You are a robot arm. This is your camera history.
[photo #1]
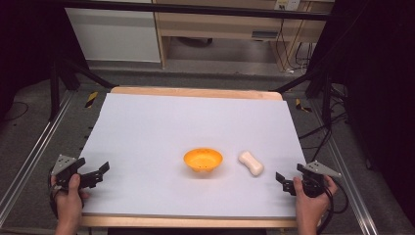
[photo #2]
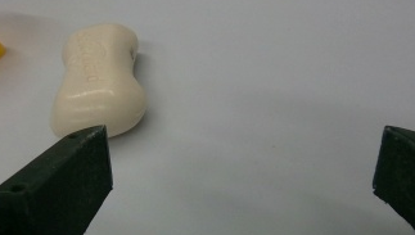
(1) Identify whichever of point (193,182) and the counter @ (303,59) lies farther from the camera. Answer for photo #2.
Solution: counter @ (303,59)
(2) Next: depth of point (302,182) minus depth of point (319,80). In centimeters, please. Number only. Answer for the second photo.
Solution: -4.0
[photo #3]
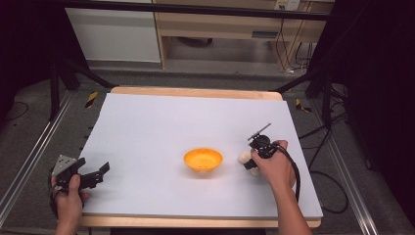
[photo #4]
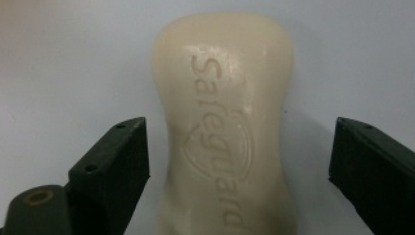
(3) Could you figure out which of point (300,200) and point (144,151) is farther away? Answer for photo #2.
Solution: point (144,151)
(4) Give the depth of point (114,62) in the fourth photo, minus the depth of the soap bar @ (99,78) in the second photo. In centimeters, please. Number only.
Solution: -2.6
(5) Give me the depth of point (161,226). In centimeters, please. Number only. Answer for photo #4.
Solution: 9.8
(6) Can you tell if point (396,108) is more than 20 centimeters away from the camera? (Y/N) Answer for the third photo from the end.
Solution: N
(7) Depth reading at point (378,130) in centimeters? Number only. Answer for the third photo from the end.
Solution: 13.9
